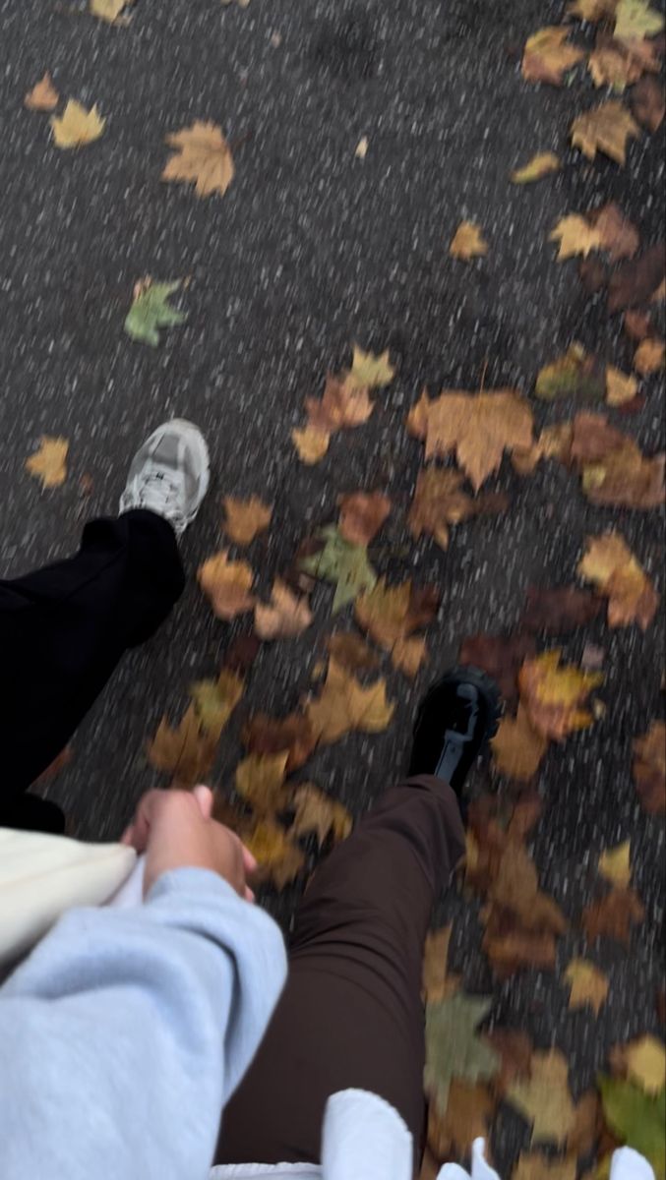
Q: whether the green leaf @ (455, 1045) is farther from the viewer than the fallen leaf @ (473, 429)
A: No
Q: How far from the camera would you say the surface at (474, 264) is? Round it.
A: The depth is 182 cm.
Q: camera to the brown pants leg @ (353, 980) distance pls
Round it.
A: Depth: 124 cm.
Q: What distance separates the brown pants leg @ (353, 980) from the white sneaker @ (169, 474)? Round it.
A: 79 cm
Q: From where this photo was taken, how far away is the white sneaker @ (169, 474)? Round it.
A: Somewhere near 168 cm.
Q: How much distance separates the camera from the surface at (86, 212)? Round it.
A: Maybe 188 cm.
